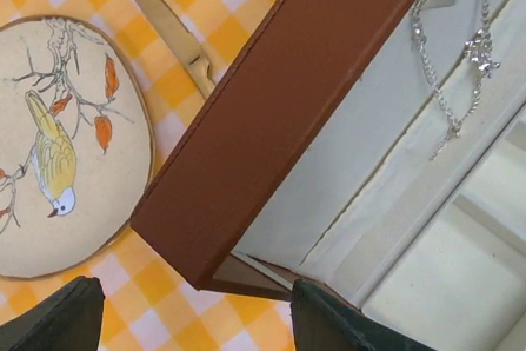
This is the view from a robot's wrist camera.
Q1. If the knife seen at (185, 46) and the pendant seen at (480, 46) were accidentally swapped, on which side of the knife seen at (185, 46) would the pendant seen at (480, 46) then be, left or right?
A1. Left.

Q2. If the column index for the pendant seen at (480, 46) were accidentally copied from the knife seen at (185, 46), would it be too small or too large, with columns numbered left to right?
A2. Too small.

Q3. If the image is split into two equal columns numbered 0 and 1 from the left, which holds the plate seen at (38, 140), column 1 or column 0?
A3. Column 0.

